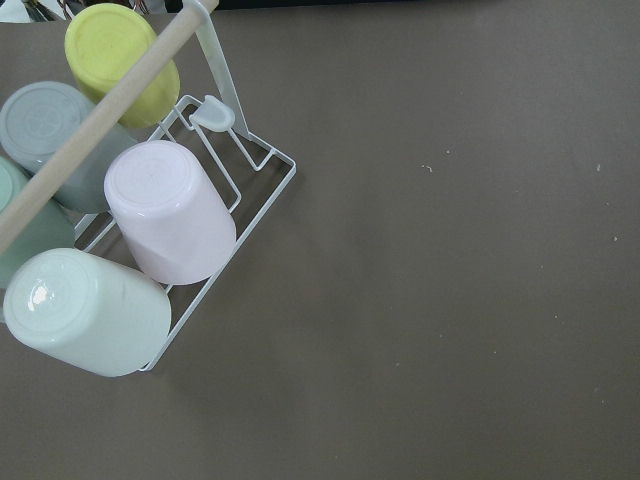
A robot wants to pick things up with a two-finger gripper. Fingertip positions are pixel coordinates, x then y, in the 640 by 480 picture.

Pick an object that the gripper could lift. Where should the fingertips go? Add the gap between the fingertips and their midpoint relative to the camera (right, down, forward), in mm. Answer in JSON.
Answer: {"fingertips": [[203, 159], [242, 113]], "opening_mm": 41, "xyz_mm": [-64, -70, 307]}

